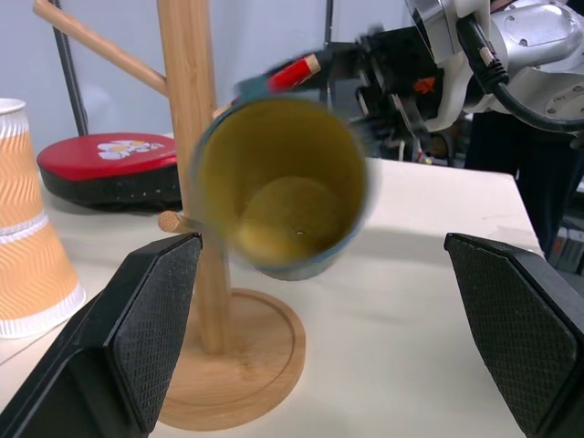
> For this image, determine the depth of the spot at pixel column 248, row 335.
around 271 mm
> Q: distance between the spot at pixel column 529, row 275 and the spot at pixel column 181, row 294?
around 74 mm
> In the actual world, the spot at pixel column 349, row 318 is how far from the spot at pixel column 200, row 26?
around 241 mm
> the spot at pixel column 349, row 318 further than 500 mm from cam
Write 1 for yes and 0 for no.
0
> Is the spot at pixel column 200, row 26 farther from the camera than the spot at pixel column 181, row 294? Write 1 for yes and 0 for no.
1
> How far back from the lens is the spot at pixel column 504, row 395?
around 72 mm
> Is the distance from the camera to the spot at pixel column 306, row 425 smaller than the distance from the camera to the spot at pixel column 529, row 275? Write 1 for yes and 0 for no.
0
